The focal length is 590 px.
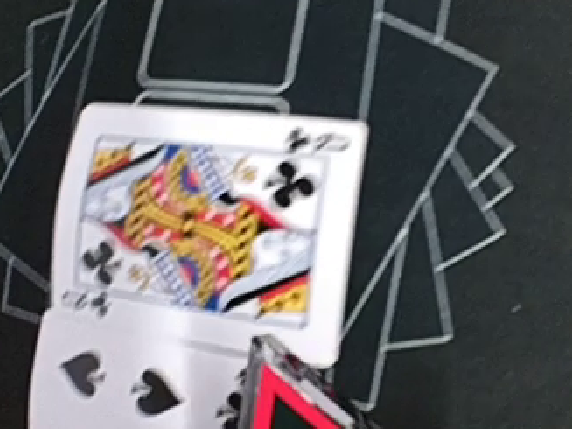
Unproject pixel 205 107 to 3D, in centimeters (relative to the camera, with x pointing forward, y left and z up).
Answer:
(15.9, 2.2, 2.9)

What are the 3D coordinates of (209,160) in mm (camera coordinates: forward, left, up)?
(156, 21, 14)

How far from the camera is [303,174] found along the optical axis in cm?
14.9

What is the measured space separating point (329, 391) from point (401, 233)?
57mm

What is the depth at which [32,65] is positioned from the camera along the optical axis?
0.177 m

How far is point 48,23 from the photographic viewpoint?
7.00 inches

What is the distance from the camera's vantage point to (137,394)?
154 mm

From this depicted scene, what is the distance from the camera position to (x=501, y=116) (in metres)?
0.139

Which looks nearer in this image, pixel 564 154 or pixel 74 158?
pixel 564 154

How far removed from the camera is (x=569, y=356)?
128 mm

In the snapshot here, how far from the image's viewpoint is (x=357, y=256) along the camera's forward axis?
144 millimetres

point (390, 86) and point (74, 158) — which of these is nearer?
point (390, 86)

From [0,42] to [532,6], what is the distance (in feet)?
0.554

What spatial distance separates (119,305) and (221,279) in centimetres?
3.2

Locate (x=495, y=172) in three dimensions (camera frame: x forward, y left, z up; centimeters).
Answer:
(13.8, -5.1, 1.0)

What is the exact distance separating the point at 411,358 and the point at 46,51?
14.4cm

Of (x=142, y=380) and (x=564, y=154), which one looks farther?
(x=142, y=380)

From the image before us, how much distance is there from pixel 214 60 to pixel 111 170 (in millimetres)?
42

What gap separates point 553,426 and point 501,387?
0.017 metres

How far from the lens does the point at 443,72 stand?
0.143 meters

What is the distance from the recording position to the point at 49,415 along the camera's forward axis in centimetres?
16.1
